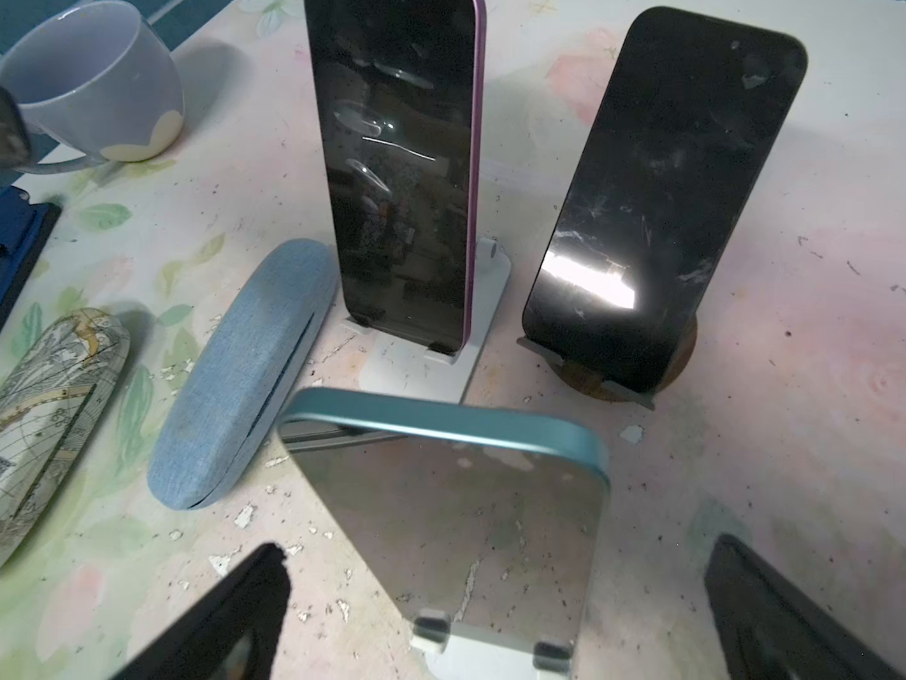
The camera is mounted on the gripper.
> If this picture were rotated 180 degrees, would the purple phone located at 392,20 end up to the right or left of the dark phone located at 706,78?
right
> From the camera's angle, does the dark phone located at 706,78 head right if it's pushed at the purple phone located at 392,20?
no
